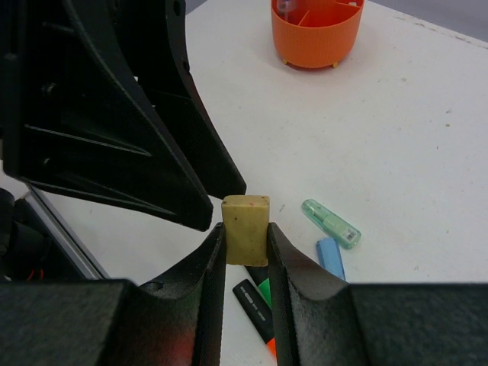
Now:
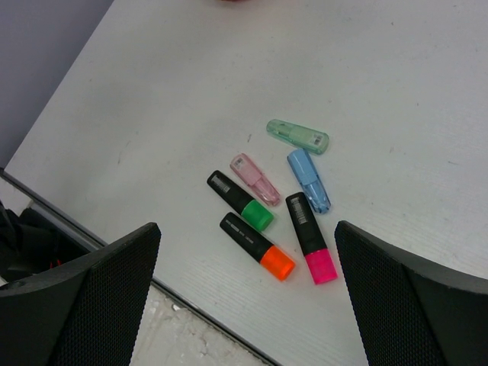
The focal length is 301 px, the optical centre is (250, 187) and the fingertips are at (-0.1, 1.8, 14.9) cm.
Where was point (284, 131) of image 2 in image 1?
[319, 215]
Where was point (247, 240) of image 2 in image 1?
[259, 316]
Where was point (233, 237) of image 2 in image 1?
[244, 307]
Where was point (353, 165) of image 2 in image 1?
[378, 271]
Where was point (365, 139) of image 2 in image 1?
[394, 249]
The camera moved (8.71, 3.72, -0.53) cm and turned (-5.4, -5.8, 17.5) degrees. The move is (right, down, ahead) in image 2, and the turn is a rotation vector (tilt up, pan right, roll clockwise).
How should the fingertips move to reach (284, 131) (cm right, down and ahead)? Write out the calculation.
Same point in image 1: (319, 215)
Lens distortion: small
Corrected for the turn = (319, 215) rotated by (5.4, 5.8, -17.5) degrees = (353, 160)
Shift in x = 353 − 284 = 69 px
Pixels from centre = 353 − 250 = 103 px
Depth = (focal length × move right − pixels from centre × move ahead) / shift = (301 × 8.71 − 103 × (-0.53)) / 69 = (2621.71 − (-54.59)) / 69 = 2676.3 / 69 = 38.8 cm
Right of the camera = (x − centre x) × depth / focal length = (284 − 250) × 38.8 / 301 = 4.4 cm
Down from the camera = (y − centre y) × depth / focal length = (131 − 187) × 38.8 / 301 = -7.2 cm
From the fingertips = (right, down, depth) − fingertips = (4.4, -7.2, 38.8) − (-0.1, 1.8, 14.9) = (4.5, -9.0, 23.9) cm
Between the fingers? no
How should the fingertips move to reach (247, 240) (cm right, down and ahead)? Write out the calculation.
Same point in image 1: (259, 316)
Lens distortion: small
Corrected for the turn = (259, 316) rotated by (5.4, 5.8, -17.5) degrees = (322, 273)
Shift in x = 322 − 247 = 75 px
Pixels from centre = 322 − 250 = 72 px
Depth = (focal length × move right − pixels from centre × move ahead) / shift = (301 × 8.71 − 72 × (-0.53)) / 75 = (2621.71 − (-38.16)) / 75 = 2659.87 / 75 = 35.5 cm
Right of the camera = (x − centre x) × depth / focal length = (247 − 250) × 35.5 / 301 = -0.4 cm
Down from the camera = (y − centre y) × depth / focal length = (240 − 187) × 35.5 / 301 = 6.3 cm
From the fingertips = (right, down, depth) − fingertips = (-0.4, 6.3, 35.5) − (-0.1, 1.8, 14.9) = (-0.3, 4.5, 20.6) cm
Between the fingers? no
